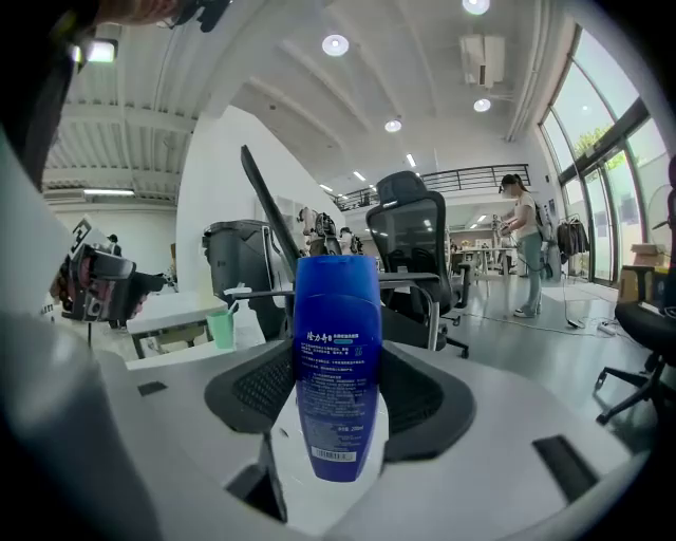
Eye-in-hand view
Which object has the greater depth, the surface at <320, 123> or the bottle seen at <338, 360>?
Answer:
The surface at <320, 123>.
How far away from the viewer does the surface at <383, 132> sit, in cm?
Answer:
About 464 cm.
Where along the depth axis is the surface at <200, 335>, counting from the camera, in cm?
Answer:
About 62 cm.
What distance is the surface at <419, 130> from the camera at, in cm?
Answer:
About 406 cm.
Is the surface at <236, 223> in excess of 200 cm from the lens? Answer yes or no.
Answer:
No.
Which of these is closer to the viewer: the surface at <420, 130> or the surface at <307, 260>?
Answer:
The surface at <307, 260>.
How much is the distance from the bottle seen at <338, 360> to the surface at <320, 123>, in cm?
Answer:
About 699 cm.
